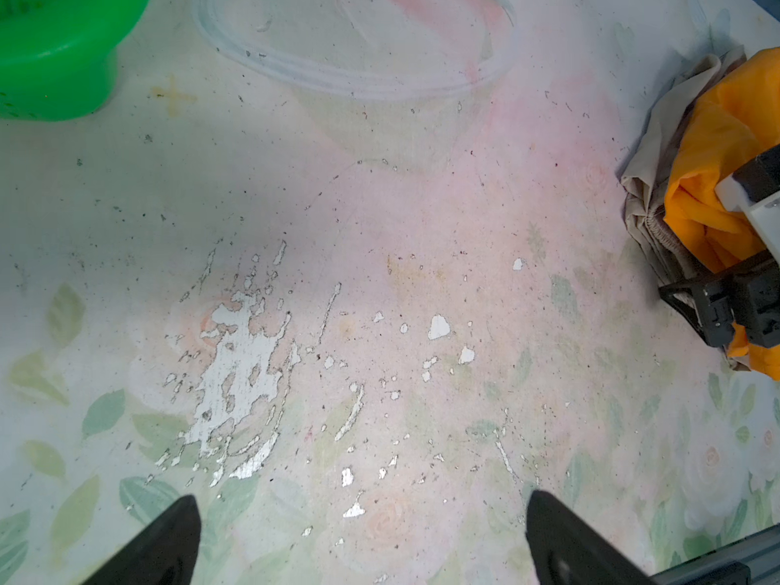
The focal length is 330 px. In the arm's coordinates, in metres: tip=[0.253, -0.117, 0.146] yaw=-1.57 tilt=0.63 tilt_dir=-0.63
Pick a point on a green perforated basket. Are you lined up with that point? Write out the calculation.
Green perforated basket: at (1, 46)
Going straight down, the gripper lands at: (276, 403)
Gap right in the image ≈ -0.096 m
Gap up in the image ≈ 0.126 m
Image right, in the arm's axes = (cos(yaw), sin(yaw)) = (cos(-1.57), sin(-1.57)) = (0.001, -1.000)
Image up, in the arm's axes = (-sin(yaw), cos(yaw)) = (1.000, 0.001)
Move = gap right × image right + gap up × image up = -0.096 × (0.001, -1.000) + 0.126 × (1.000, 0.001) = (0.126, 0.096) m
Target = tip + move = (0.253, -0.117) + (0.126, 0.096) = (0.379, -0.021) m
Length of the move = √(0.126² + 0.096²) = 0.158 m
Lined up (within 0.02 m)? 0.158 ≥ 0.02, so no
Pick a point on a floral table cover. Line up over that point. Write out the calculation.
Floral table cover: at (233, 361)
Going straight down, the gripper lands at: (276, 403)
Gap right in the image ≈ -0.027 m
Gap up in the image ≈ 0.027 m
Image right, in the arm's axes = (cos(yaw), sin(yaw)) = (cos(-1.57), sin(-1.57)) = (0.001, -1.000)
Image up, in the arm's axes = (-sin(yaw), cos(yaw)) = (1.000, 0.001)
Move = gap right × image right + gap up × image up = -0.027 × (0.001, -1.000) + 0.027 × (1.000, 0.001) = (0.027, 0.027) m
Target = tip + move = (0.253, -0.117) + (0.027, 0.027) = (0.280, -0.090) m
Length of the move = √(0.027² + 0.027²) = 0.038 m
Lined up to begin with (within 0.02 m)? 0.038 ≥ 0.02, so no
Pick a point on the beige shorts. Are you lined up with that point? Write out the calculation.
Beige shorts: at (645, 196)
Going straight down, the gripper lands at: (276, 403)
Gap right in the image ≈ 0.372 m
Gap up in the image ≈ 0.172 m
Image right, in the arm's axes = (cos(yaw), sin(yaw)) = (cos(-1.57), sin(-1.57)) = (0.001, -1.000)
Image up, in the arm's axes = (-sin(yaw), cos(yaw)) = (1.000, 0.001)
Move = gap right × image right + gap up × image up = 0.372 × (0.001, -1.000) + 0.172 × (1.000, 0.001) = (0.172, -0.372) m
Target = tip + move = (0.253, -0.117) + (0.172, -0.372) = (0.425, -0.489) m
Length of the move = √(0.172² + (-0.372)²) = 0.410 m
Lined up (within 0.02 m)? 0.410 ≥ 0.02, so no
